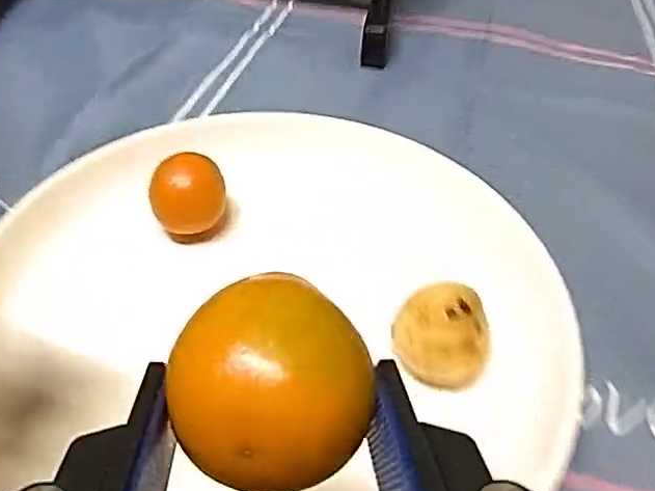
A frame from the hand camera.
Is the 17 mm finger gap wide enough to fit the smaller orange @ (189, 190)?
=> No.
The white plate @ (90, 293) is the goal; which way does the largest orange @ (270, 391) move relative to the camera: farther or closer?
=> Farther.
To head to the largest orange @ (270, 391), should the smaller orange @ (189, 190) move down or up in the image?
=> Down.
